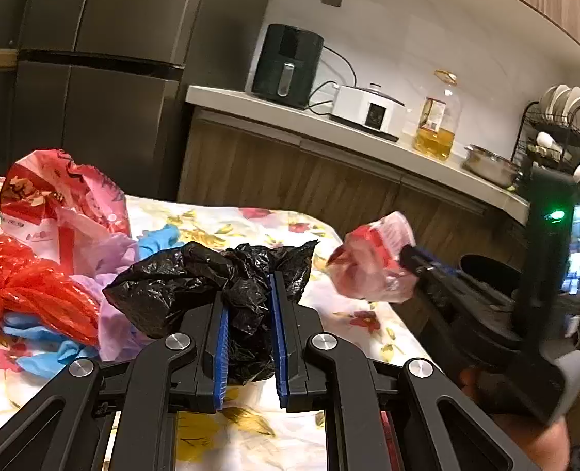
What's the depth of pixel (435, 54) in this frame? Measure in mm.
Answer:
1113mm
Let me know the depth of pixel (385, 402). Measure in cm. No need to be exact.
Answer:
7cm
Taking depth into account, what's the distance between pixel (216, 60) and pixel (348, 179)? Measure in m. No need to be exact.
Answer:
0.56m
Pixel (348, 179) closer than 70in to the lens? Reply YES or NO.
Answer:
YES
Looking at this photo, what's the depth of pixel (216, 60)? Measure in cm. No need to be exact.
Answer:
87cm
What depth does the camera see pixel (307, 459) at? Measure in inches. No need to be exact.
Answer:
6in
